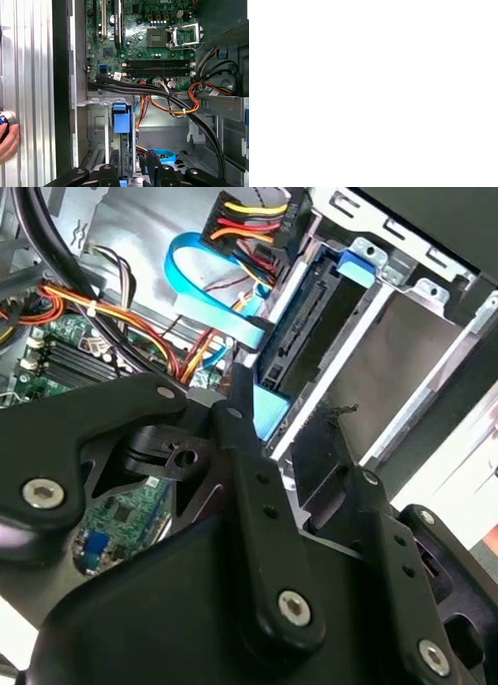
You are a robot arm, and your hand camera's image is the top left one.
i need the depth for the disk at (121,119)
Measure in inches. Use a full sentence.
The disk at (121,119) appears at a camera distance of 8.3 inches.
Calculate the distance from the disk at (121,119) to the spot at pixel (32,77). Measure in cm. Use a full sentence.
Measured point to point, the disk at (121,119) and the spot at pixel (32,77) are 27.8 centimeters apart.
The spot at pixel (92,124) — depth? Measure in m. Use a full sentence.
The estimated depth of the spot at pixel (92,124) from the camera is 0.365 meters.
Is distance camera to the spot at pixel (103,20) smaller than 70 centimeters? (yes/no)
yes
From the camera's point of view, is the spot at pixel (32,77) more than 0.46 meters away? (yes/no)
no
